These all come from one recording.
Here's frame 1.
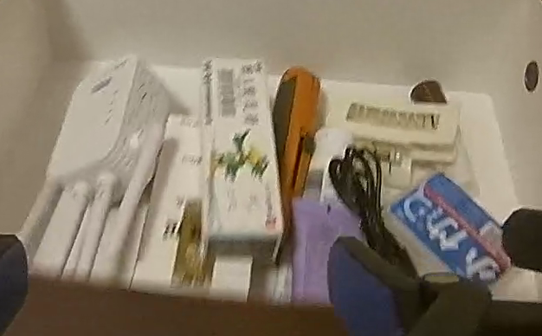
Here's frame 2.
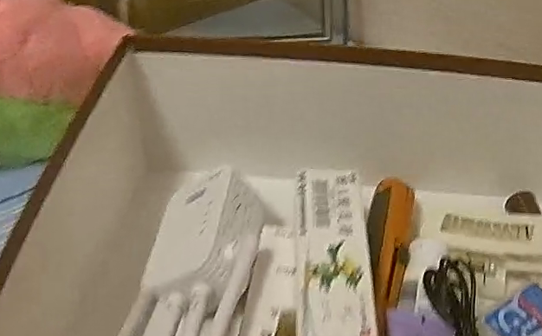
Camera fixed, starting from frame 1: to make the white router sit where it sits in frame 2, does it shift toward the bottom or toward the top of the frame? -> Toward the bottom
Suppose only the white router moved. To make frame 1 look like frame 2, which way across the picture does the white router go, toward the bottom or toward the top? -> Toward the bottom
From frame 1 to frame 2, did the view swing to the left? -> Yes
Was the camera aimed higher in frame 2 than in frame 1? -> Yes
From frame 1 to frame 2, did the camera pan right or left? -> Left
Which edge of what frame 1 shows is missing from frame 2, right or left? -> Right
